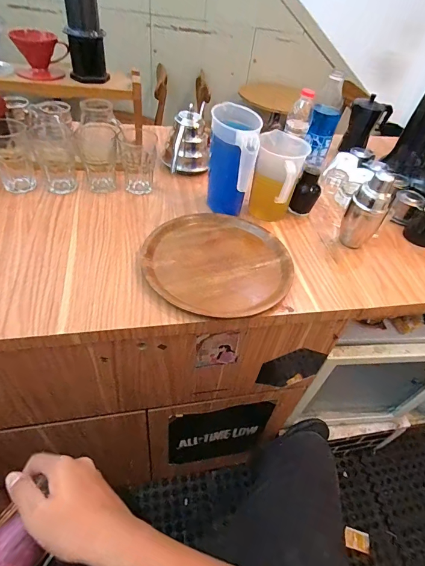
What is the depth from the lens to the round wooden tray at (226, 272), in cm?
68.5
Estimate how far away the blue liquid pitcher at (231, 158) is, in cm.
75.3
